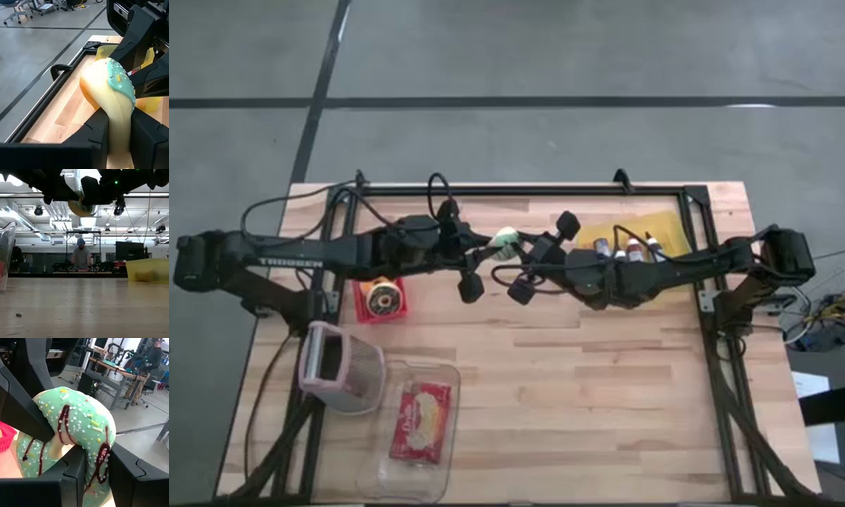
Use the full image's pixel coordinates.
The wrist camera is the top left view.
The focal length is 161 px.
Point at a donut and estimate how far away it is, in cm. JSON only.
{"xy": [109, 98], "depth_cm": 8.1}
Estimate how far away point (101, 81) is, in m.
0.09
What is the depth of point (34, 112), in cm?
43.1
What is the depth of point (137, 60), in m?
0.15
